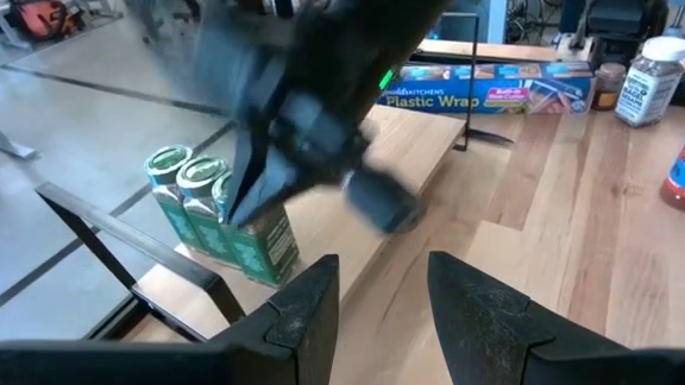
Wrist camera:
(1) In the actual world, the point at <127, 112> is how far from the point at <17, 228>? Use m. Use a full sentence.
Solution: Measured point to point, the point at <127, 112> and the point at <17, 228> are 1.220m apart.
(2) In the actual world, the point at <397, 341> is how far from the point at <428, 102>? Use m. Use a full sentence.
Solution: Measured point to point, the point at <397, 341> and the point at <428, 102> are 0.401m apart.
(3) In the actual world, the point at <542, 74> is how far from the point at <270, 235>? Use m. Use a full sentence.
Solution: Measured point to point, the point at <542, 74> and the point at <270, 235> are 0.470m apart.
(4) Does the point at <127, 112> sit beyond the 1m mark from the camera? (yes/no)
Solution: Yes
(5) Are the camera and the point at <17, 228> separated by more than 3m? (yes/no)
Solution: No
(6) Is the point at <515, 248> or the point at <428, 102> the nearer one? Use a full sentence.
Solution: Of the point at <515, 248> and the point at <428, 102>, the shallower in depth is the point at <515, 248>.
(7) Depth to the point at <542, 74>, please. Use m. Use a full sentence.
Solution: The point at <542, 74> lies at roughly 0.559m from the camera.
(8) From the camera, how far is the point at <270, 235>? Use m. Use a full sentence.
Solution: The range from the camera to the point at <270, 235> is 0.330m.
